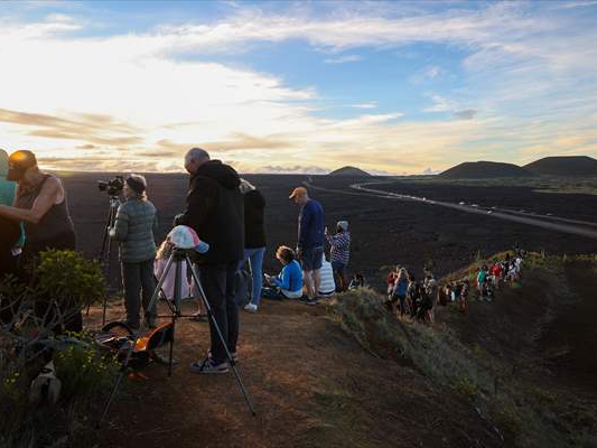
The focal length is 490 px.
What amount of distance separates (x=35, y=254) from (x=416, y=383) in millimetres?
4925

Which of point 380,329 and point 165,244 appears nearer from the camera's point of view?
point 165,244

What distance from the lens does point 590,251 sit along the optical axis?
3903cm

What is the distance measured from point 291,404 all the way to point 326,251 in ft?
98.3

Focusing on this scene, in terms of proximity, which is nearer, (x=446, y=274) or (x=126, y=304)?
(x=126, y=304)

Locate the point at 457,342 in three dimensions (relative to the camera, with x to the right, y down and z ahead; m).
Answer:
(4.73, 3.52, 14.63)

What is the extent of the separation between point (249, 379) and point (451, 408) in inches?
107

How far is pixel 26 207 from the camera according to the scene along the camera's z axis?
15.8 ft

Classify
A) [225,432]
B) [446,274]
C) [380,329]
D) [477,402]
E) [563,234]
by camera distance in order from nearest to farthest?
[225,432], [477,402], [380,329], [446,274], [563,234]

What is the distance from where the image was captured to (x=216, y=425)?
4141mm

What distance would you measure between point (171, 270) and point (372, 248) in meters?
33.3

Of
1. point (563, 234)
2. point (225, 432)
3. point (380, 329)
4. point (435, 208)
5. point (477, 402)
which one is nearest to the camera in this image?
point (225, 432)

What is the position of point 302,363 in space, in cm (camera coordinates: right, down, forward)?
(5, 169, 591)

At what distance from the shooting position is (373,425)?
474 centimetres

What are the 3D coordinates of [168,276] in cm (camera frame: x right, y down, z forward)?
(-210, 84, 778)

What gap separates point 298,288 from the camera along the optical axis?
9785 mm

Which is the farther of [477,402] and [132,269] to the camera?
[477,402]

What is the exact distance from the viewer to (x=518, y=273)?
86.1 feet

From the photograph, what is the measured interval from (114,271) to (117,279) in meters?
2.72

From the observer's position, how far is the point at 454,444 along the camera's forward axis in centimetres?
515

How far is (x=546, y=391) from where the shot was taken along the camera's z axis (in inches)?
509

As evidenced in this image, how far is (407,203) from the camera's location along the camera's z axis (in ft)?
258

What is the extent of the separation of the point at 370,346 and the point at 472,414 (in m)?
2.21
